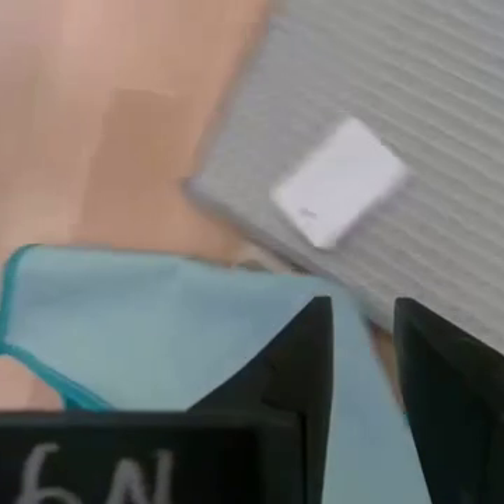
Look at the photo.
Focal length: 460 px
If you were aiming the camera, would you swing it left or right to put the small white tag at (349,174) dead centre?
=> right
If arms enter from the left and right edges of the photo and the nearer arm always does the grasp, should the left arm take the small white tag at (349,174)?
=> no
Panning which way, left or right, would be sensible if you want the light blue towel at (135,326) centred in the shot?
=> left
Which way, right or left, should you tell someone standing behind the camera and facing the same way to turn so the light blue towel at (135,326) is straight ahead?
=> left
